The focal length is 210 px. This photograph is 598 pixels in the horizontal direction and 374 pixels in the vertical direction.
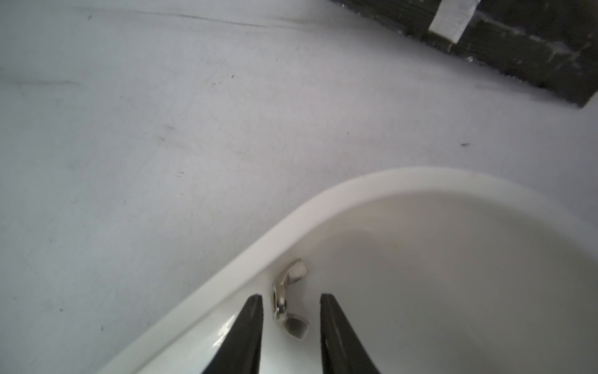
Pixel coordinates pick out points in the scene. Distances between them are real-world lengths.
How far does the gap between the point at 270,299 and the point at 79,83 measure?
17.4cm

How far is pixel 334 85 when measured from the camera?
0.402 feet

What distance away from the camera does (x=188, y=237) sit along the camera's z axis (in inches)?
4.62

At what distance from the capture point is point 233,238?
116mm

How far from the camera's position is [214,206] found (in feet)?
0.389

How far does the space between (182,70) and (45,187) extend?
0.107m

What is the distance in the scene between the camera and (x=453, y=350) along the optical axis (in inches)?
4.02

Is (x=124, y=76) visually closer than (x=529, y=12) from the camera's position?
No

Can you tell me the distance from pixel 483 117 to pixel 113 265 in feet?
0.720

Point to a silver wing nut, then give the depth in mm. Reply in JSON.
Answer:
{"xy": [281, 302], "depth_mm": 105}

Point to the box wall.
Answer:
(291, 223)

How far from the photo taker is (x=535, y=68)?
4.25 inches

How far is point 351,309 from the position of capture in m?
0.108

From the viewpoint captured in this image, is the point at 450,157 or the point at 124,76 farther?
the point at 124,76

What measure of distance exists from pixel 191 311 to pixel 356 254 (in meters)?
0.092

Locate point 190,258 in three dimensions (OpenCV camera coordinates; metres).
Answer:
(-0.057, 0.037, 0.116)

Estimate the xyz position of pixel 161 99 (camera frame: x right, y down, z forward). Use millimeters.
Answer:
(-81, -51, 129)

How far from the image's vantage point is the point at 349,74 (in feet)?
0.402
